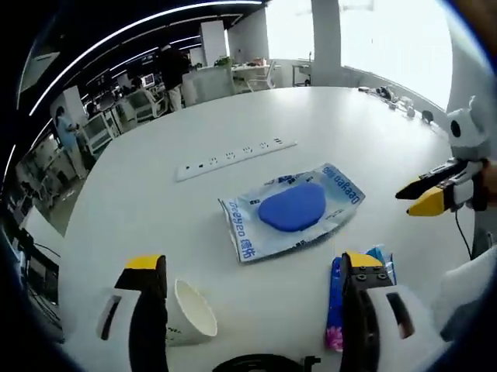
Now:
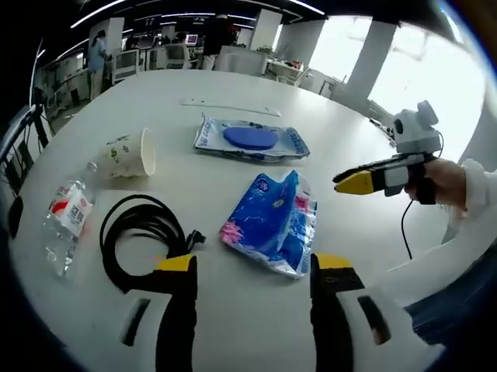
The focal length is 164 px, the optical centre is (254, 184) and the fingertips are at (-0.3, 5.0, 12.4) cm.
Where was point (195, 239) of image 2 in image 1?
[311, 362]
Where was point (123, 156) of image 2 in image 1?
[176, 336]
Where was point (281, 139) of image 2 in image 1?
[326, 190]
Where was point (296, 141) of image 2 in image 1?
[345, 186]
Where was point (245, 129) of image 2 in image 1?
[280, 195]
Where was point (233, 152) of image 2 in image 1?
[292, 248]
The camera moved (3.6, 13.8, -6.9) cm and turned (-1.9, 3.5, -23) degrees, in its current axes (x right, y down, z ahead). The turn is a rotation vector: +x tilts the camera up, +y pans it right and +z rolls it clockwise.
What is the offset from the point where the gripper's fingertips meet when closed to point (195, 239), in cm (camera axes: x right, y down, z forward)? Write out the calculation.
In image 1: (311, 362)
Lens distortion: too large to triangulate
Depth ≈ 15.6 cm
Right of the camera ≈ -6.1 cm
Down from the camera ≈ 5.8 cm
From the fingertips = (right, down, depth) - fingertips = (-6.1, 5.8, 15.6) - (-0.3, 5.0, 12.4) = (-5.8, 0.8, 3.2) cm
If I closed now, would that point be between the fingertips? no
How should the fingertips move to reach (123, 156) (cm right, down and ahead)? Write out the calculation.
In image 1: (176, 336)
Lens distortion: too large to triangulate
Depth ≈ 15.8 cm
Right of the camera ≈ -16.7 cm
Down from the camera ≈ -3.6 cm
From the fingertips = (right, down, depth) - fingertips = (-16.7, -3.6, 15.8) - (-0.3, 5.0, 12.4) = (-16.4, -8.6, 3.4) cm
If I closed now, would that point be between the fingertips? no
